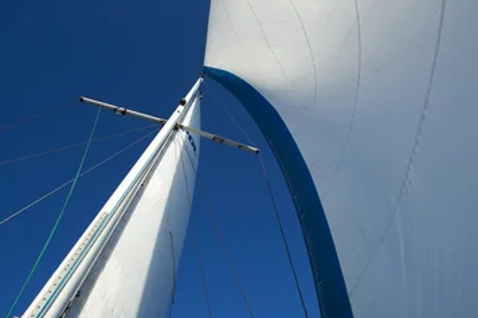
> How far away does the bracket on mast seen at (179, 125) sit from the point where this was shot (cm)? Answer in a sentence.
The distance between the lens and the bracket on mast seen at (179, 125) is 390 cm.
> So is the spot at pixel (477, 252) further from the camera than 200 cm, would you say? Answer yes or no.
No.
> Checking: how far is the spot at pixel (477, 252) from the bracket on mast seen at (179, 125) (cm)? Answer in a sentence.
In the real scene, the spot at pixel (477, 252) and the bracket on mast seen at (179, 125) are separated by 310 cm, point to point.
